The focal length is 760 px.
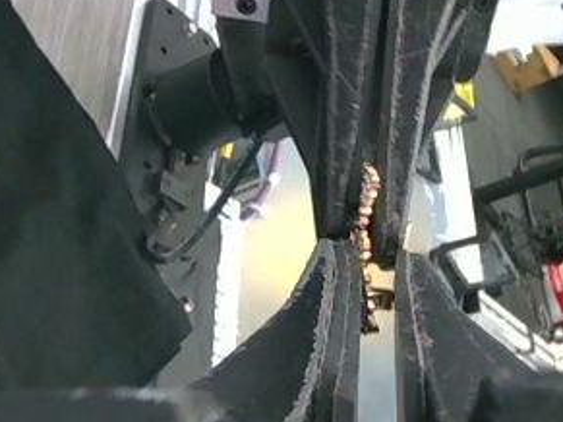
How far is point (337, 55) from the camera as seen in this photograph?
153 mm

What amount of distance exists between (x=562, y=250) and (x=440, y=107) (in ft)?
12.27

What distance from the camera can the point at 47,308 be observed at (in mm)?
424

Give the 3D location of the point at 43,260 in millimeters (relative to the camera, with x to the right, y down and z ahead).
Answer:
(-126, 26, 431)

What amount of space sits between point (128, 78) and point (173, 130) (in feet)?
0.17

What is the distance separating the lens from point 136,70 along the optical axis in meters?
0.54

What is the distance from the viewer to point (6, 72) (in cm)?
44.8

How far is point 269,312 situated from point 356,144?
0.06 metres

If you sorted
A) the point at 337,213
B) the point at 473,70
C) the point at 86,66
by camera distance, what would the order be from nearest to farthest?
the point at 337,213, the point at 473,70, the point at 86,66

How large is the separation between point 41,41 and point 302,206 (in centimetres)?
26.8

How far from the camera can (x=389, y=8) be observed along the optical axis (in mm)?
155

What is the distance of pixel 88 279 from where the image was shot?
450 millimetres

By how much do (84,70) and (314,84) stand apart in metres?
0.35

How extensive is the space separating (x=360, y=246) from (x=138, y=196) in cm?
36.2

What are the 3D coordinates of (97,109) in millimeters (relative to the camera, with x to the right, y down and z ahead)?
(-116, -66, 506)

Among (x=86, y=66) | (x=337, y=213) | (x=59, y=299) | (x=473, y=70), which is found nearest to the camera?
(x=337, y=213)

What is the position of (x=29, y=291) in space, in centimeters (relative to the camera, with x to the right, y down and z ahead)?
(-12.9, 4.1, 41.9)

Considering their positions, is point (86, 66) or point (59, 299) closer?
point (59, 299)

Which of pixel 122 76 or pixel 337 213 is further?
pixel 122 76

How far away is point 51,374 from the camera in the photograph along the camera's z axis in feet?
1.36

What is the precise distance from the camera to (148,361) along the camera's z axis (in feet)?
1.51

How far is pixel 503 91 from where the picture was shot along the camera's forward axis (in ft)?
12.94

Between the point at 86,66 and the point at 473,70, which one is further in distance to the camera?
the point at 86,66
